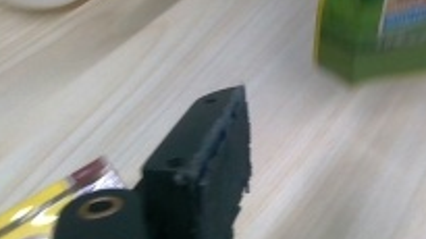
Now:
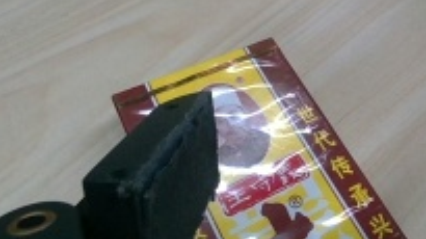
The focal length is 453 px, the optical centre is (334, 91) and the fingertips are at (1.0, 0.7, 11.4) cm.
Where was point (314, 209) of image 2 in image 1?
out of view
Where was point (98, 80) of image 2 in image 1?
out of view
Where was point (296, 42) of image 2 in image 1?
[147, 136]
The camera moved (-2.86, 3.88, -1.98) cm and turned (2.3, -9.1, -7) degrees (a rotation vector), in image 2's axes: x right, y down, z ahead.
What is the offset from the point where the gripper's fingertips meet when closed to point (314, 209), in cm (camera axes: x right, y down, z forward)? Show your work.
In image 1: out of view, so can't triangulate
Estimated depth ≈ 13.4 cm
Right of the camera = (x − centre x) × depth / focal length = (314 − 334) × 13.4 / 453 = -0.6 cm
Down from the camera = (y − centre y) × depth / focal length = (209 − 91) × 13.4 / 453 = 3.5 cm
From the fingertips = (right, down, depth) − fingertips = (-0.6, 3.5, 13.4) − (1.0, 0.7, 11.4) = (-1.6, 2.8, 2.0) cm
If I closed now, would that point be between the fingertips? no
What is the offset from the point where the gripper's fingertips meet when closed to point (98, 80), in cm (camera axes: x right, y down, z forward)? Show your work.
In image 1: out of view, so can't triangulate
Estimated depth ≈ 17.6 cm
Right of the camera = (x − centre x) × depth / focal length = (98 − 334) × 17.6 / 453 = -9.2 cm
Down from the camera = (y − centre y) × depth / focal length = (80 − 91) × 17.6 / 453 = -0.4 cm
From the fingertips = (right, down, depth) − fingertips = (-9.2, -0.4, 17.6) − (1.0, 0.7, 11.4) = (-10.2, -1.1, 6.2) cm
If I closed now, would that point be between the fingertips? no
